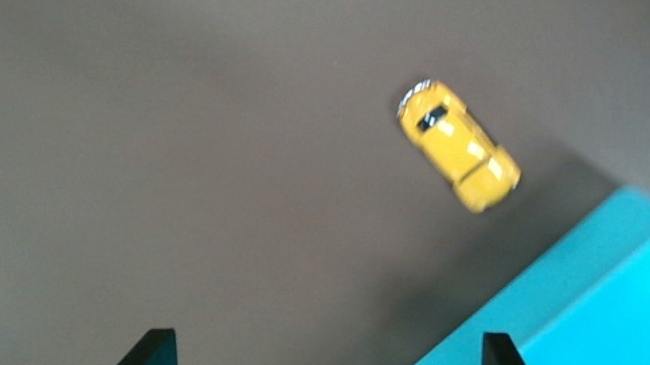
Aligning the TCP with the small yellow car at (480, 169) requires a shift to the right.
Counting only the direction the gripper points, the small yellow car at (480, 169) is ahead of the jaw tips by 0.234 m.
